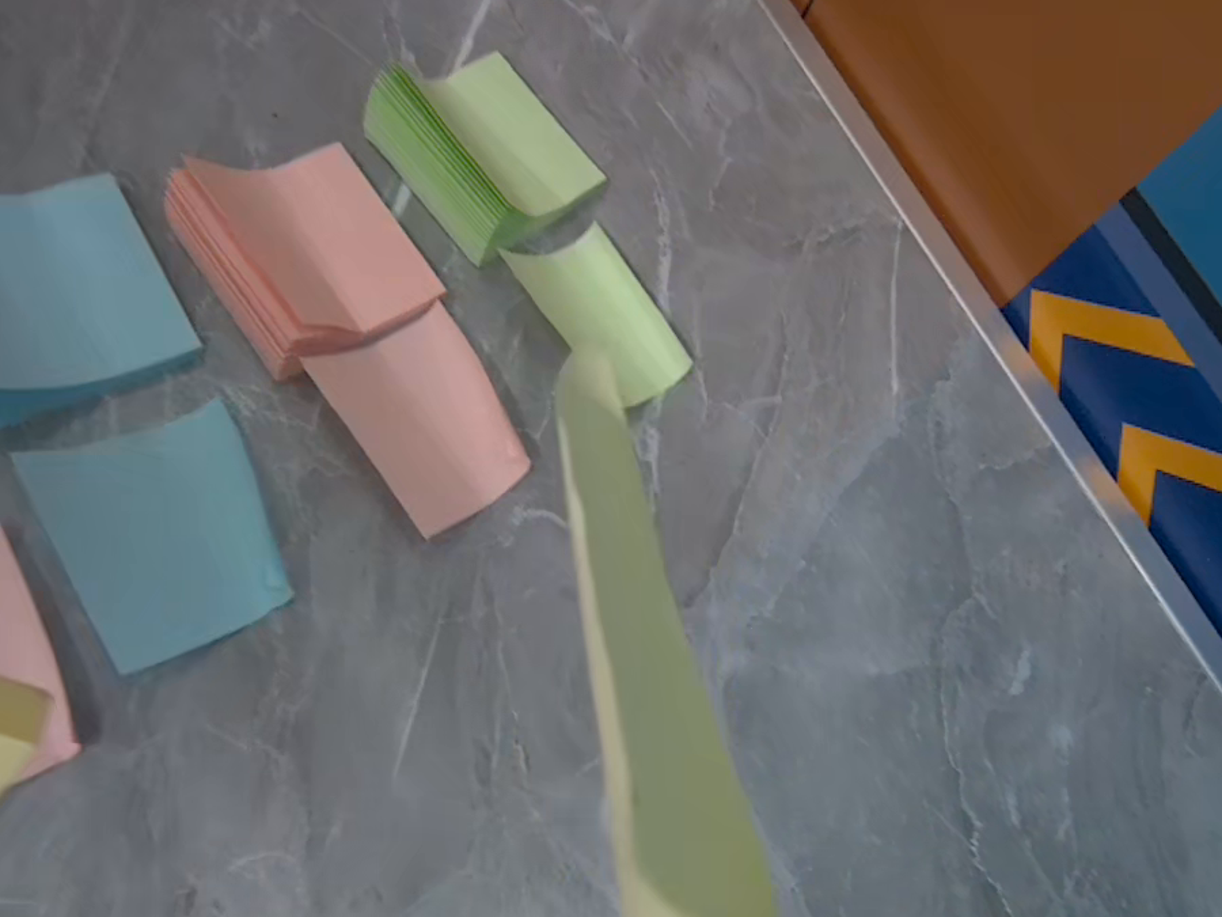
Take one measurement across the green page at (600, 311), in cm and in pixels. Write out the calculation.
True size ≈ 7.6 cm
Opposite edges: (556, 250), (661, 396)
Apparent size = √((661 − 556)² + (396 − 250)²) = 180 px
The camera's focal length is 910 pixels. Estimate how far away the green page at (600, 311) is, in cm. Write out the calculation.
Distance from the camera = focal length × true size / apparent size = 910 × 7.6 / 180 = 38.4 cm
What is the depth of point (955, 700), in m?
0.399
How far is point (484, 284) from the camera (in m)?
0.390
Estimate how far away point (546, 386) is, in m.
0.384
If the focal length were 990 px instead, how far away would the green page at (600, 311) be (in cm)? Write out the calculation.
Distance from the camera = focal length × true size / apparent size = 990 × 7.6 / 180 = 41.8 cm
